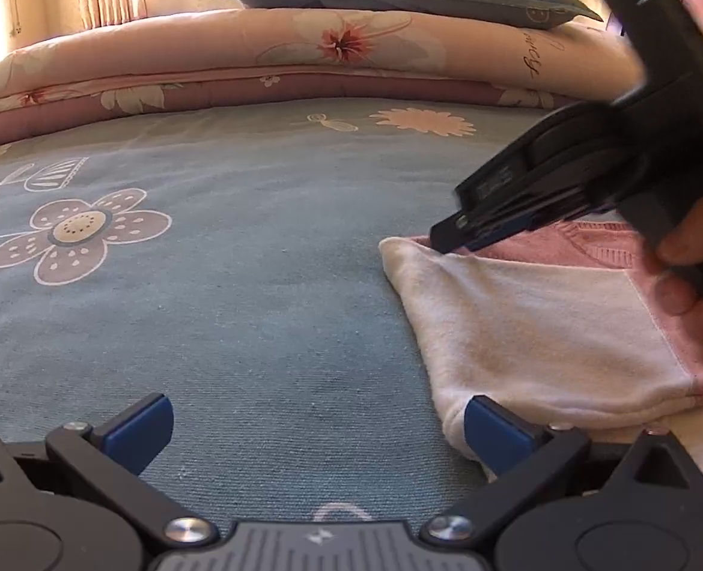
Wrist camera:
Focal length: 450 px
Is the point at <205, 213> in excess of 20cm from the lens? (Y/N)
Y
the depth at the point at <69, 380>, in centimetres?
19.4cm, roughly.
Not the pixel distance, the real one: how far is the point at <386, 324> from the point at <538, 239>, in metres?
roughly 0.149m
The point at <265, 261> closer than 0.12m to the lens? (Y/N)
N
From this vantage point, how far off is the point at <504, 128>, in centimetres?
Depth: 60.8cm.
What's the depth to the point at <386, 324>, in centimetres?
About 23.9cm from the camera.
